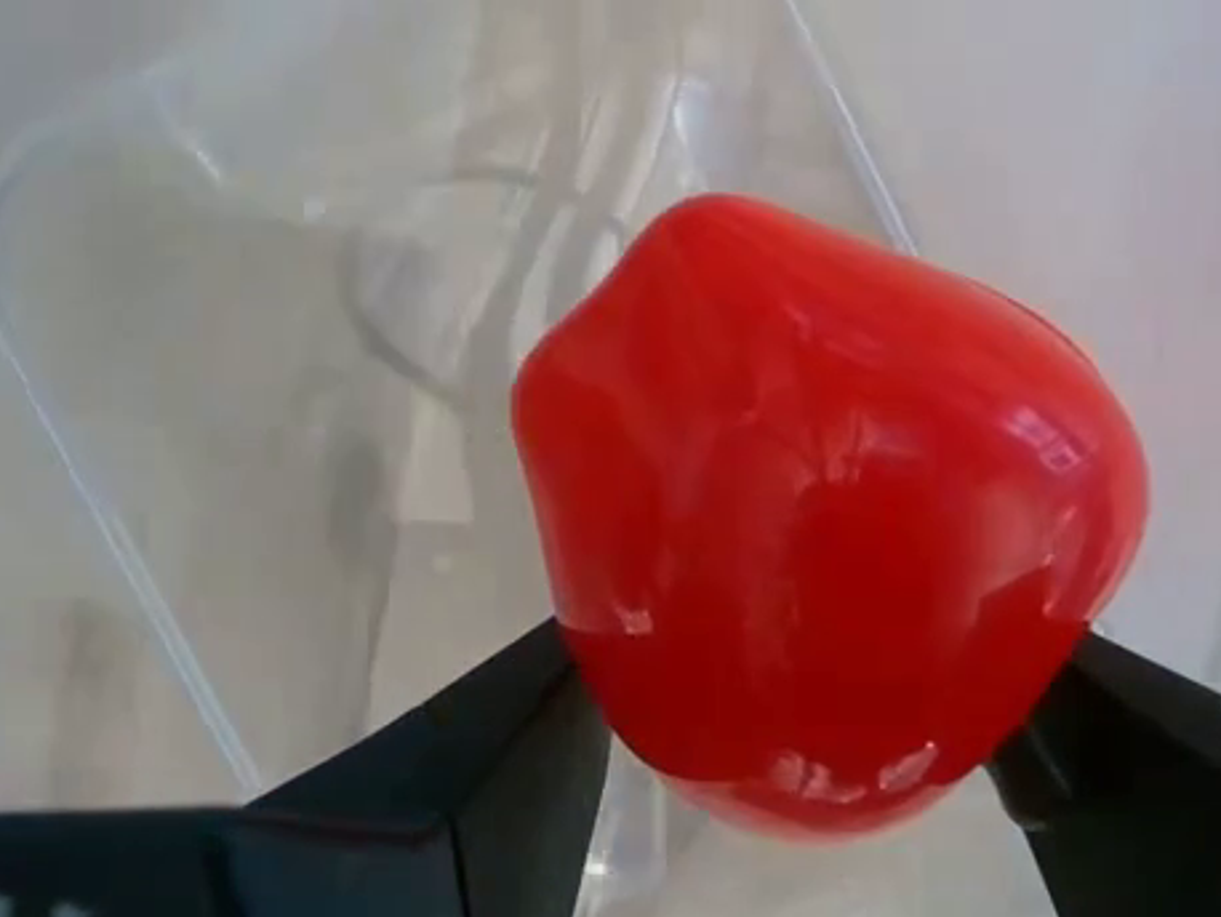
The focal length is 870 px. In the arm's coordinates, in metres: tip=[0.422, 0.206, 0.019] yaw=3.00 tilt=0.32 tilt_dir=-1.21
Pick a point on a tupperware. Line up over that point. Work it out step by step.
Tupperware: at (150, 374)
Spot straight below the gripper: (808, 632)
Error right in the picture ≈ -0.108 m
Error up in the picture ≈ 0.033 m
Picture right, in the arm's axes = (cos(yaw), sin(yaw)) = (cos(3.00), sin(3.00)) = (-0.990, 0.141)
Picture up, in the arm's axes = (-sin(yaw), cos(yaw)) = (-0.141, -0.990)
Move = error right × picture right + error up × picture up = -0.108 × (-0.990, 0.141) + 0.033 × (-0.141, -0.990) = (0.102, -0.048) m
Target = tip + move = (0.422, 0.206) + (0.102, -0.048) = (0.524, 0.158) m
Distance to move = √(0.102² + (-0.048)²) = 0.113 m
Already lined up (within 0.02 m)? 0.113 ≥ 0.02, so no
